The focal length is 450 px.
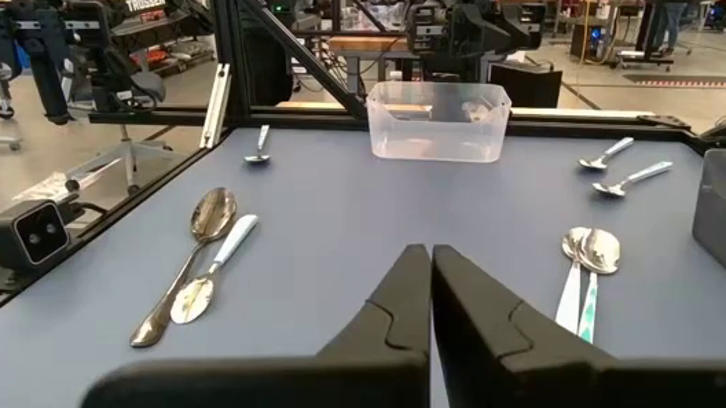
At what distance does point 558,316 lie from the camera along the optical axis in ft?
1.07

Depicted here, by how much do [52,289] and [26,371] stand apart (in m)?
0.10

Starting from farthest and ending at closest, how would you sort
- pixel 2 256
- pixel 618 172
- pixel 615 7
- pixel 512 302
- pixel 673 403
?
pixel 615 7
pixel 618 172
pixel 2 256
pixel 512 302
pixel 673 403

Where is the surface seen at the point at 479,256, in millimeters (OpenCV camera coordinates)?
(106, 47, 404)

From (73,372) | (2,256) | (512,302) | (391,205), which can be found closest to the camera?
(512,302)

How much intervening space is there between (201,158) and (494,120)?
410 millimetres

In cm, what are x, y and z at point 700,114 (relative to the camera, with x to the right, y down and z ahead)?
(261.3, -69.0, 330.7)

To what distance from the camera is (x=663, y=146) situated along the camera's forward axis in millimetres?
653

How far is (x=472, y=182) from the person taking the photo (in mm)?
550

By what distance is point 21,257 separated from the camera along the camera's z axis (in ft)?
1.23

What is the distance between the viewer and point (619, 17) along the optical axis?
460.0cm

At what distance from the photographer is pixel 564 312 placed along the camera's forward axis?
32.8cm

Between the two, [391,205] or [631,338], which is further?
[391,205]

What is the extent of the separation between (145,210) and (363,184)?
248mm

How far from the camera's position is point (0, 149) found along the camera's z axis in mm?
2969

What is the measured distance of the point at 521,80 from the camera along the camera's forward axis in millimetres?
2577

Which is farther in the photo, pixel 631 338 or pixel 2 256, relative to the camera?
pixel 2 256

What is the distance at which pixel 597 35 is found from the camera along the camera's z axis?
472.6 cm

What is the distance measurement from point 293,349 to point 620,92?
14.751 ft

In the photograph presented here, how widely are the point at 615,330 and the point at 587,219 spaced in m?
0.17

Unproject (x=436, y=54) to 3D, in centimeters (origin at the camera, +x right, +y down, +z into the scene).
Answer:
(8.7, -17.7, 52.3)

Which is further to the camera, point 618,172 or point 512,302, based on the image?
point 618,172

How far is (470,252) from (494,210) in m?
0.09
